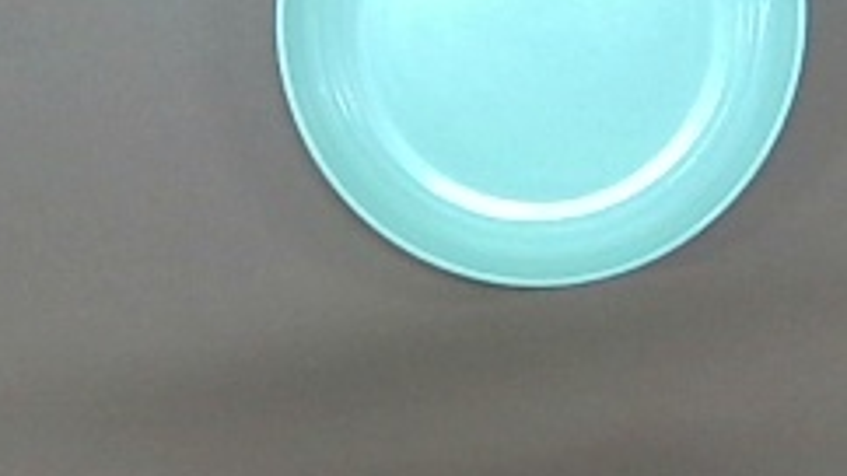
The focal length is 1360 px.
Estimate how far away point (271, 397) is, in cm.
55.3
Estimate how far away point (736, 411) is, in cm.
55.9
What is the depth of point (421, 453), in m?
0.56
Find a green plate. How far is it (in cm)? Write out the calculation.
Location: (540, 19)
Endpoints: (278, 19), (806, 19)
Size in the image = 806 - 278 = 528 px
Physical size: about 19.7 cm
Depth = focal length * physical size / size in the image = 1360 * 19.7 / 528 = 50.7 cm
